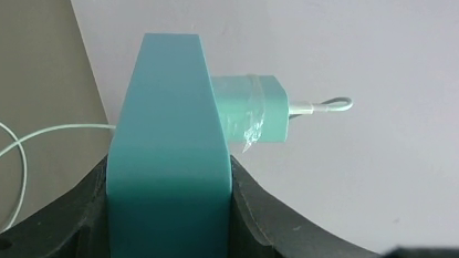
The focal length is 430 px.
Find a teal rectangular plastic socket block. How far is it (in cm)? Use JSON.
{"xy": [169, 183], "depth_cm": 10.6}
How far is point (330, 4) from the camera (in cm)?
61.5
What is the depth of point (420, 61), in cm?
61.4
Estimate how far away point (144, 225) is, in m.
0.107
